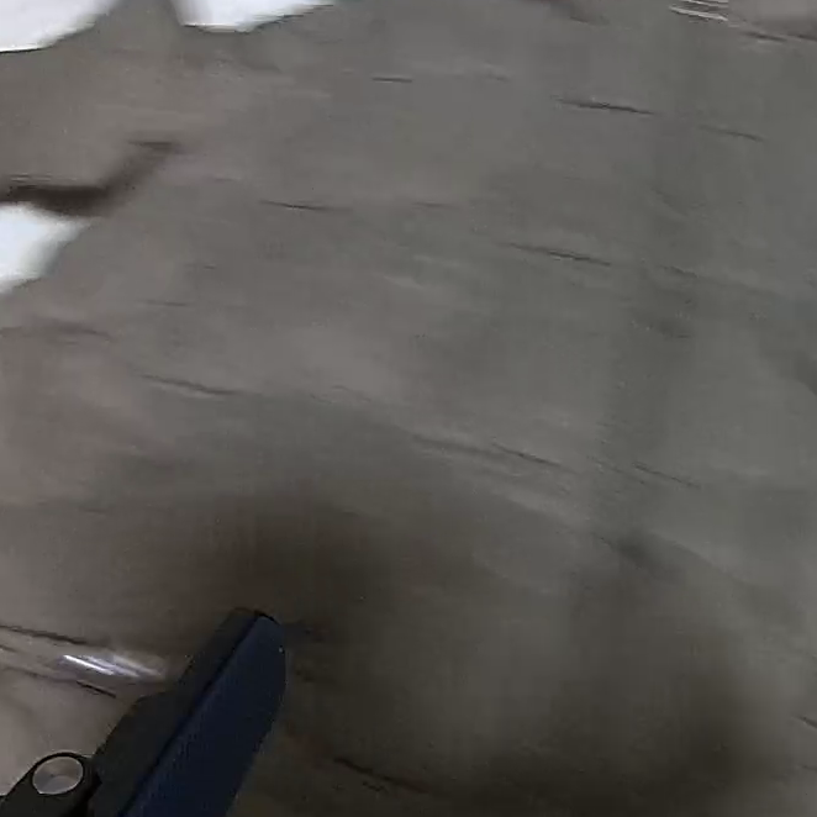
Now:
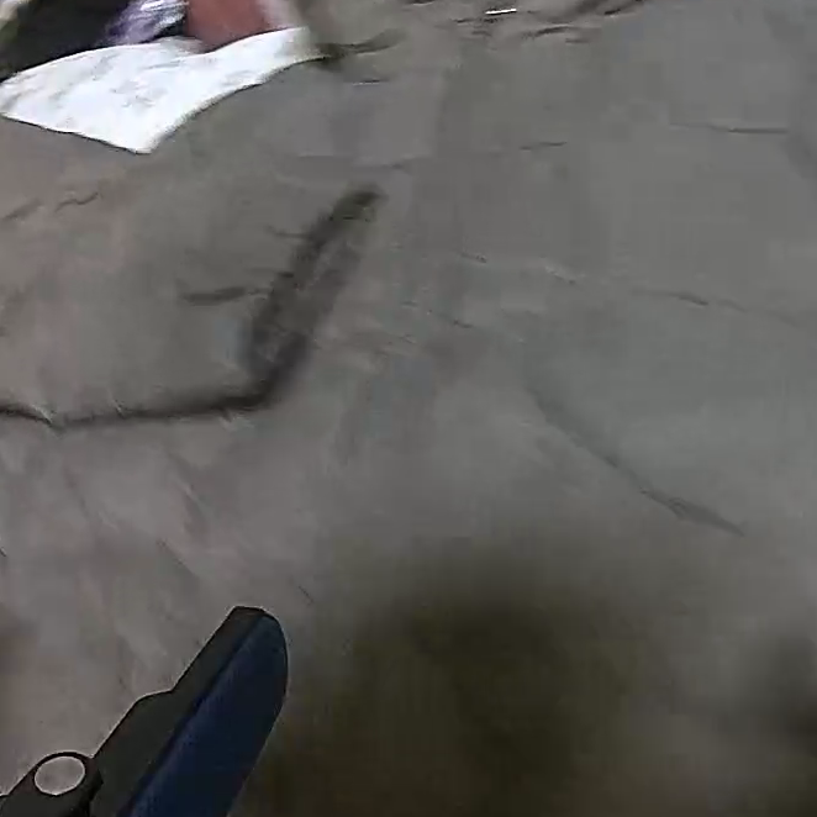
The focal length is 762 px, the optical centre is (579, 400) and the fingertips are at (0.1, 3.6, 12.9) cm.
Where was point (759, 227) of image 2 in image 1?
out of view
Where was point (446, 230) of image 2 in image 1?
[663, 186]
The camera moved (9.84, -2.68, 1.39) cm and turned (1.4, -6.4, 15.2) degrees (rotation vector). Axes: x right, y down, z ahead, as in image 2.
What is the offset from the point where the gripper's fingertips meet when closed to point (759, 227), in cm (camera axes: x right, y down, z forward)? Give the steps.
In image 1: out of view, so can't triangulate
Depth ≈ 26.0 cm
Right of the camera ≈ 6.4 cm
Down from the camera ≈ -6.1 cm
Offset = (right, down, depth) - fingertips = (6.4, -6.1, 26.0) - (0.1, 3.6, 12.9) = (6.3, -9.7, 13.1) cm
Between the fingers? no
